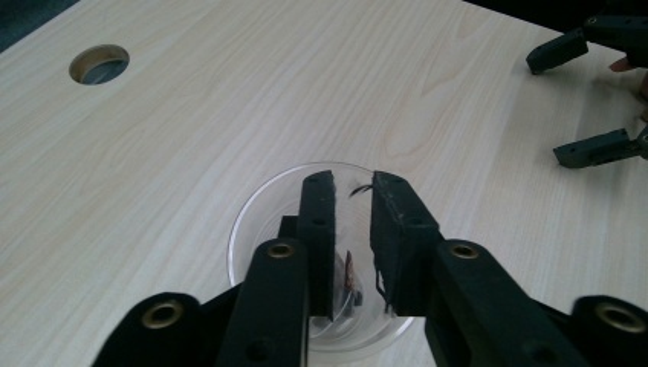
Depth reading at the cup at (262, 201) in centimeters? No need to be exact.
23 cm

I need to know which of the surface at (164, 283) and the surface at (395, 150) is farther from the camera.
The surface at (395, 150)

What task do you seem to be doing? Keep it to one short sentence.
I seem to be reaching for a clear round container, perhaps to grasp it.

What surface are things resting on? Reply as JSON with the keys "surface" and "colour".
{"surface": "wood-grain tabletop", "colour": "pale beige"}

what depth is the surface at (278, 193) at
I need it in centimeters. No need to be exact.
23 cm

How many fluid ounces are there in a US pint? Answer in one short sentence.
A US pint has 16 US fluid ounces.

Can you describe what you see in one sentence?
My black gripper fingers are over a clear round container on a pale wood-grain table, with another black gripper visible at the right.

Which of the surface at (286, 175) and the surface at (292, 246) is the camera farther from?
The surface at (286, 175)

